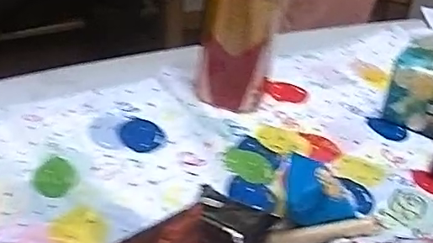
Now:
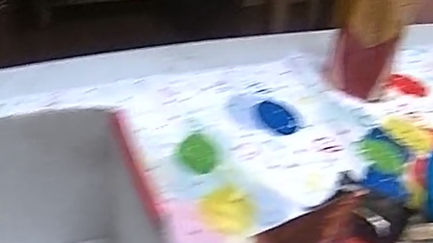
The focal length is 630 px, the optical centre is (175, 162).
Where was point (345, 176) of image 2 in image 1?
[207, 189]
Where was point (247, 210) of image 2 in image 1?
[99, 230]
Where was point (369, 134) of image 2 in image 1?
[238, 145]
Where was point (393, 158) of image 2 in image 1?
[263, 167]
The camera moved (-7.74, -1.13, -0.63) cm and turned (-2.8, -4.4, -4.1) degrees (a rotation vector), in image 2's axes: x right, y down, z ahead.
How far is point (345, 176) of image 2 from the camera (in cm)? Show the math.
Match in image 1: (207, 189)
Lens distortion: too large to triangulate
Depth ≈ 49.1 cm
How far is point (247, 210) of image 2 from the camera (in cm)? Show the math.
Match in image 1: (99, 230)
Lens distortion: small
With the camera's turn undone = (99, 230) rotated by (2.8, 4.4, 4.1) degrees = (144, 195)
Parallax in x = 144 − 247 = -103 px
Pixels from centre = 144 − 175 = -31 px
Depth = (focal length × move right − pixels from centre × move ahead) ÷ parallax = (630 × (-7.74) − (-31) × (-0.63)) ÷ (-103) = (-4876.2 − 19.53) ÷ (-103) = -4895.73 ÷ (-103) = 47.5 cm
